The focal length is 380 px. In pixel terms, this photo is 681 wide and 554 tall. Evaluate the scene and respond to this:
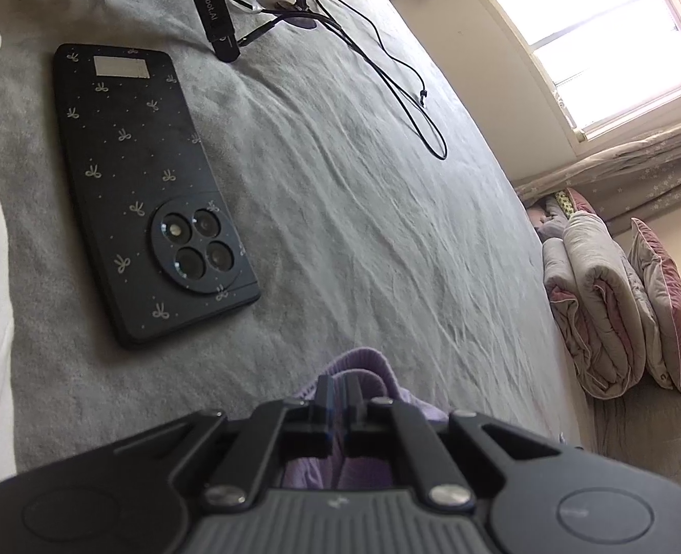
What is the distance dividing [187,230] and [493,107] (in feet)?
8.03

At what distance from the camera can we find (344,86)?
15.46 inches

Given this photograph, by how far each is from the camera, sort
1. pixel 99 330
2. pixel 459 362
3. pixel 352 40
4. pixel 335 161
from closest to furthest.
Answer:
pixel 99 330, pixel 335 161, pixel 459 362, pixel 352 40

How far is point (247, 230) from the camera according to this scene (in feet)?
0.64

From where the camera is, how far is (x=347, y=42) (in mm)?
478

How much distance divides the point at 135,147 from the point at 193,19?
16.2 centimetres

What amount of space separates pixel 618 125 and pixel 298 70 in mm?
2489

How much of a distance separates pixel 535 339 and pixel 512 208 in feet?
1.86

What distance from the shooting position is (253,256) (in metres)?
0.19

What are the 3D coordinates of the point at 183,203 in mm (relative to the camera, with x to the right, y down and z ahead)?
(-70, -33, 160)

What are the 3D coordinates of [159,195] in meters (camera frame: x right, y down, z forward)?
(-0.079, -0.036, 0.152)

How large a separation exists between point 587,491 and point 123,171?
0.607 ft

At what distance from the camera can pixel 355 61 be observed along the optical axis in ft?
1.55

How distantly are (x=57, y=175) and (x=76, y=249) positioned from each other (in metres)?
0.03

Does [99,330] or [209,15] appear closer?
[99,330]

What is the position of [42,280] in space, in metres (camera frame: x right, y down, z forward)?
(-0.105, 0.000, 0.105)

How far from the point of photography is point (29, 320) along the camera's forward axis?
0.10 m

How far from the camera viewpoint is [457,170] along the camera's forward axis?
0.66m

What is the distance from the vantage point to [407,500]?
0.185ft

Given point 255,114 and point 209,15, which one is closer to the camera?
point 209,15

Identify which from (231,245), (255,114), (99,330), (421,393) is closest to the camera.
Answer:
(99,330)

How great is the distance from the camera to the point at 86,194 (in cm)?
12.5
